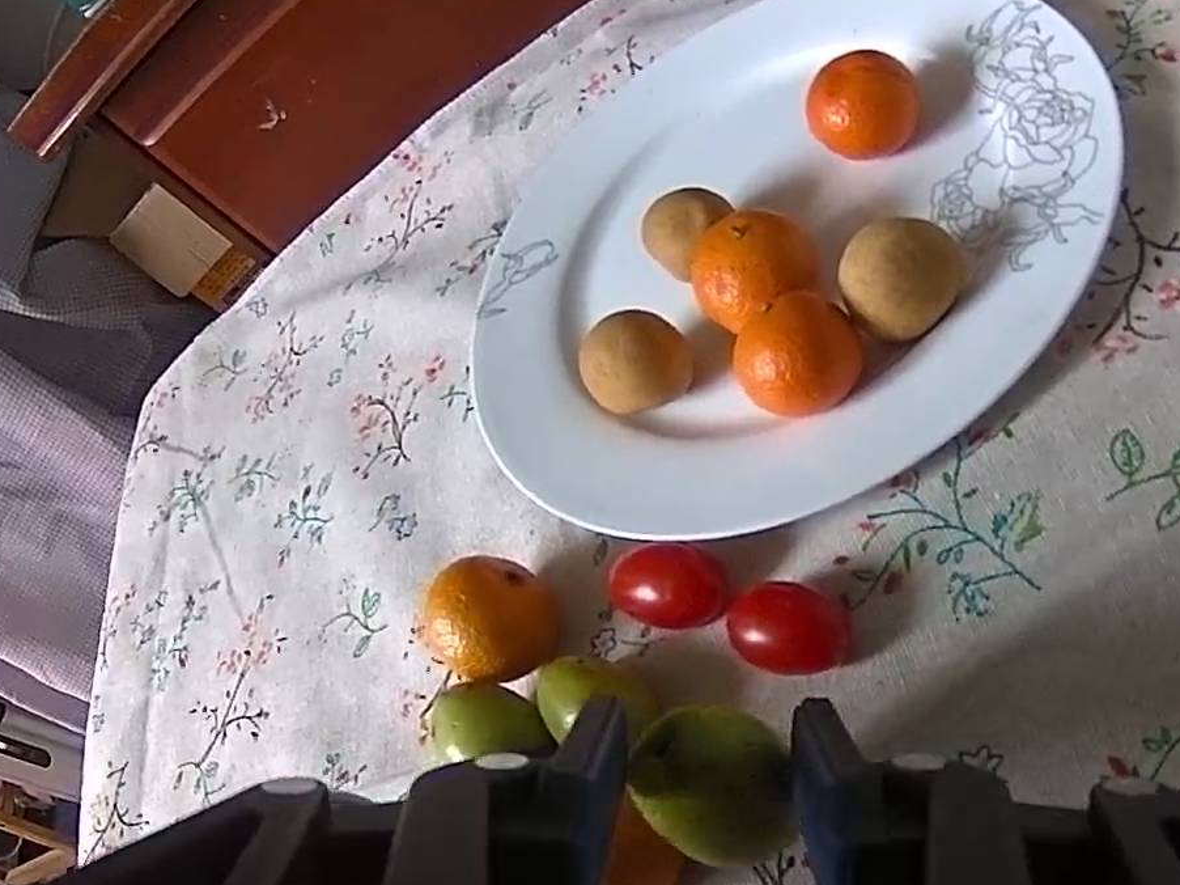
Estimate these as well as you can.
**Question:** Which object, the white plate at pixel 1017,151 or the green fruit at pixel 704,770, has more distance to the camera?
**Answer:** The white plate

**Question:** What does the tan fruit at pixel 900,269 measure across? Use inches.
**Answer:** 1.1 inches

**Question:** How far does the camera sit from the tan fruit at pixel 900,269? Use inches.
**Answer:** 8.3 inches

